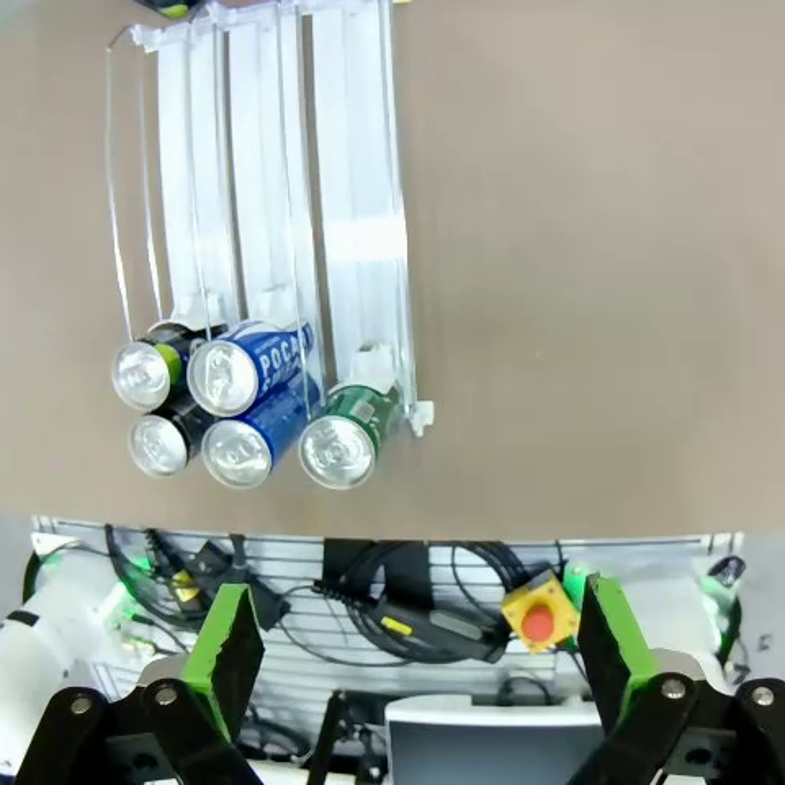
Q1. Before I pick it up, is the green can at pixel (339, 448) wider than 100 millimetres?
A) Yes B) No
A1. B)

